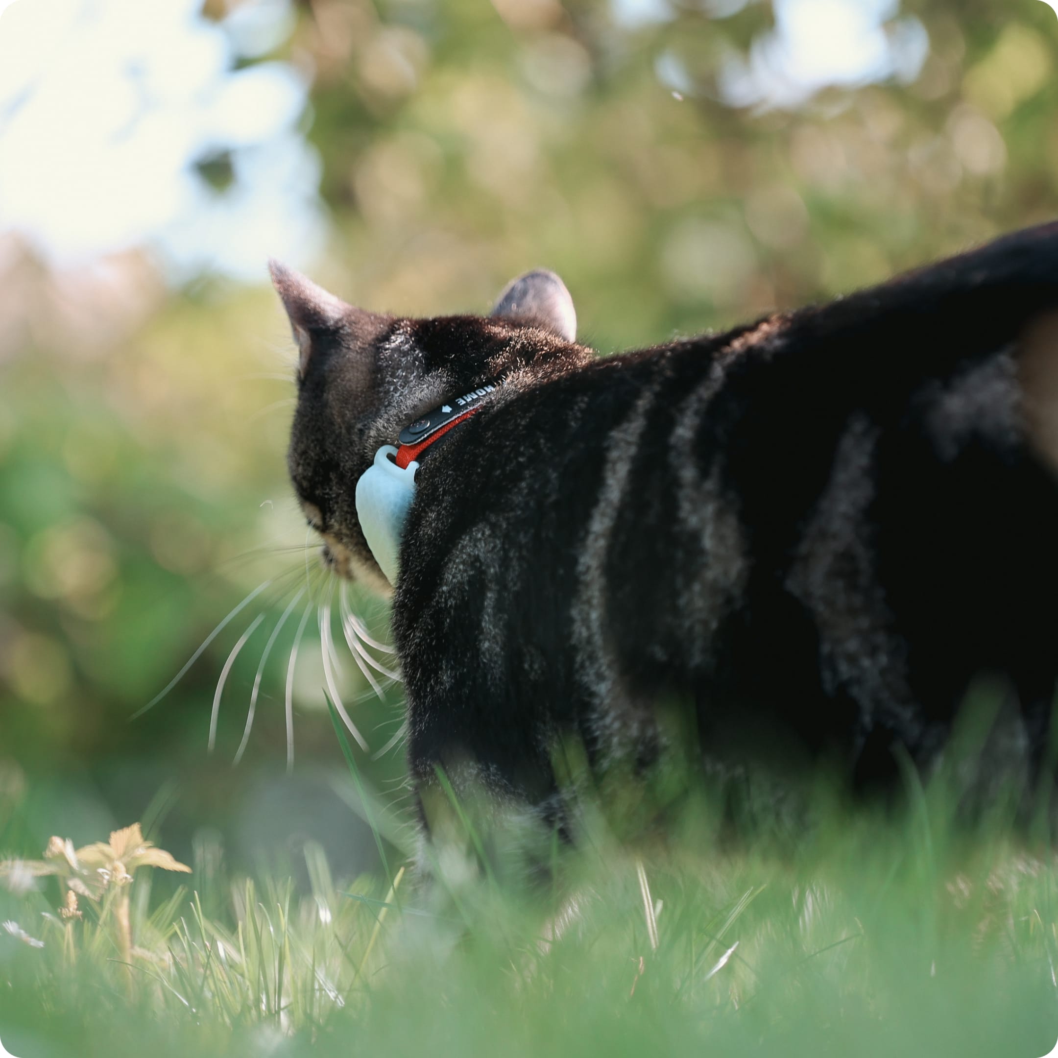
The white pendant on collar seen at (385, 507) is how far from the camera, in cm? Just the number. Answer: 54.5
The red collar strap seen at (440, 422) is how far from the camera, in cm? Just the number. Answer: 55.0
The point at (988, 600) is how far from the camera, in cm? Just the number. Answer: 41.2
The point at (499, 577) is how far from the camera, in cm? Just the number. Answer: 48.1
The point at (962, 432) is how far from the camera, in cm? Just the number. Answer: 41.5
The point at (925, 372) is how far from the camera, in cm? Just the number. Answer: 42.5
